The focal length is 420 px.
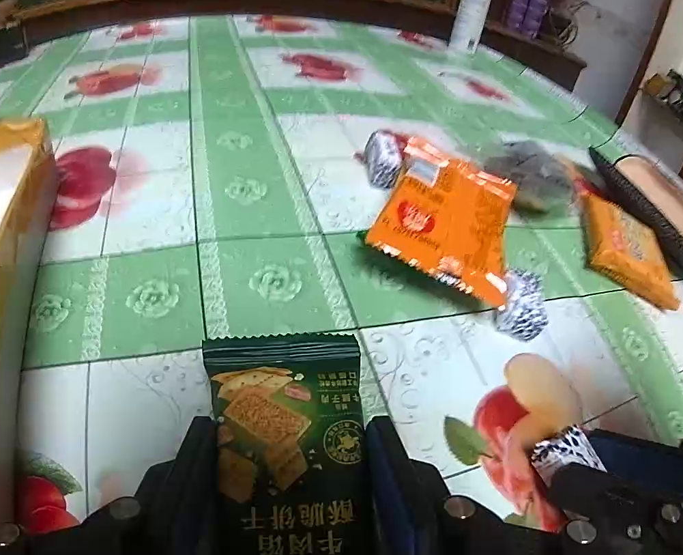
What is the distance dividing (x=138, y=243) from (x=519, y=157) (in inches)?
8.87

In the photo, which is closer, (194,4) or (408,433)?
(408,433)

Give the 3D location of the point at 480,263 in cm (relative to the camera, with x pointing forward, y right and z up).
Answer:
(18.2, 6.3, 0.7)

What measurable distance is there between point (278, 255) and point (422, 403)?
0.302ft

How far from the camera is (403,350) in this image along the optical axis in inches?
6.63

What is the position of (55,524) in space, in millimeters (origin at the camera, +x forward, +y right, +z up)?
(92, -89, -77)

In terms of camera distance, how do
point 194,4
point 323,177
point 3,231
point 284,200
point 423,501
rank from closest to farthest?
1. point 423,501
2. point 3,231
3. point 284,200
4. point 323,177
5. point 194,4

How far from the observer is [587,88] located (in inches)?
54.93

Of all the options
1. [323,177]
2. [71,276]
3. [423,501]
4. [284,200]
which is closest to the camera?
[423,501]

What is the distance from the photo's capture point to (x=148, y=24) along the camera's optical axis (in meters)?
0.472

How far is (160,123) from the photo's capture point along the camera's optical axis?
266 mm

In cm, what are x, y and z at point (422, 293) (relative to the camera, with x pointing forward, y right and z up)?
(19.3, 3.8, -0.7)

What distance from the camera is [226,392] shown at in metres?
0.122

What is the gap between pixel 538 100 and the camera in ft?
1.615

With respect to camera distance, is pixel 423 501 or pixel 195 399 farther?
pixel 195 399

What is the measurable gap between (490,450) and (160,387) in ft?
0.411

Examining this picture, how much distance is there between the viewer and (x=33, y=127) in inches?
6.81

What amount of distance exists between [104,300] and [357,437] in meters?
0.118

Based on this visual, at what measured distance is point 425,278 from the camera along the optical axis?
20.0 centimetres

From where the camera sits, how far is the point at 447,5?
48.70 inches

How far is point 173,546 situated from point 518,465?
12.9 centimetres

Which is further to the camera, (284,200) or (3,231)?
(284,200)

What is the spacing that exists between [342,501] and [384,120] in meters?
0.289
